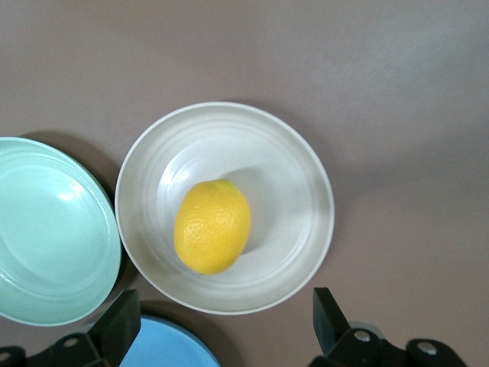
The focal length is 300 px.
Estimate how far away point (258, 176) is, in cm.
27.3
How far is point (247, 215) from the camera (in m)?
0.246
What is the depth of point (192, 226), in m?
0.227
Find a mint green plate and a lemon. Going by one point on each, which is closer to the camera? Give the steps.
Mint green plate: pixel (59, 242), depth ≈ 31.5 cm
Lemon: pixel (212, 222), depth ≈ 22.6 cm
Compare the depths: 22.6 < 31.5
Answer: lemon
